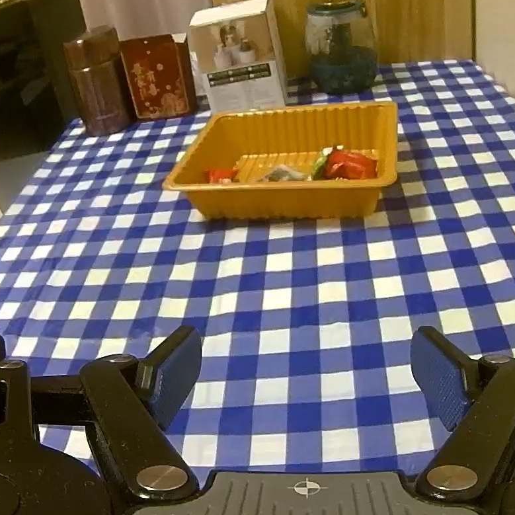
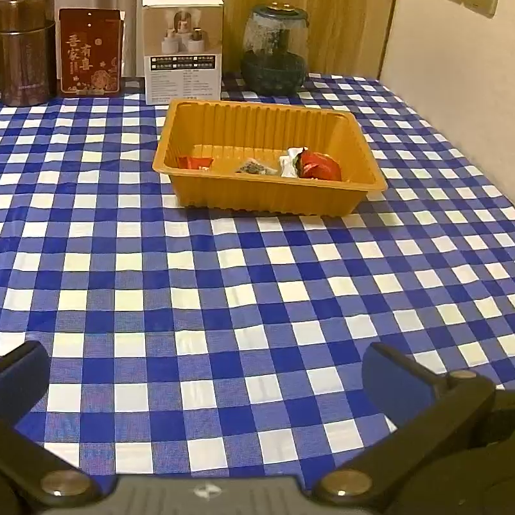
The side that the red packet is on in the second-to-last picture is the right.
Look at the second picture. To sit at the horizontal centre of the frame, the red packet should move right.
